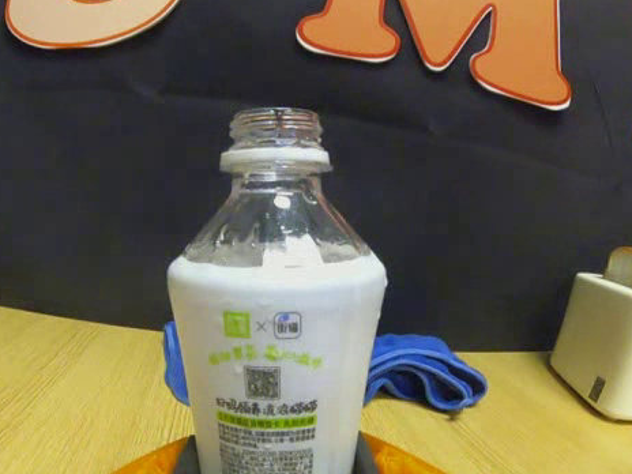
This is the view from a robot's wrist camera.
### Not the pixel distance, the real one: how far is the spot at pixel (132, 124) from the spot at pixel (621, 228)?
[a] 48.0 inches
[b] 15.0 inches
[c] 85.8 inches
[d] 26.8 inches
d

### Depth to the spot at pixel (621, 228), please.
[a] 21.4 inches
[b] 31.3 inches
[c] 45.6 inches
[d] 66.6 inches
a

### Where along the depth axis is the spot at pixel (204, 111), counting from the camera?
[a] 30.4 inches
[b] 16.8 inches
b

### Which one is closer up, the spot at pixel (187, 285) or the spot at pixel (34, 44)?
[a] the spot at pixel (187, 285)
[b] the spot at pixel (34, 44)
a

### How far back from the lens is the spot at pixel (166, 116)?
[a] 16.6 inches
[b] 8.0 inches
a

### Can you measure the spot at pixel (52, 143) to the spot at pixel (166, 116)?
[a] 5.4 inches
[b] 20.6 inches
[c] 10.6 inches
a

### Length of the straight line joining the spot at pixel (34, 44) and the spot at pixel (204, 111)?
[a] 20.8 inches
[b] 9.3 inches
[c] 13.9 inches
b

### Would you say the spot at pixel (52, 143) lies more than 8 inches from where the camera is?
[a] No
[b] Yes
b

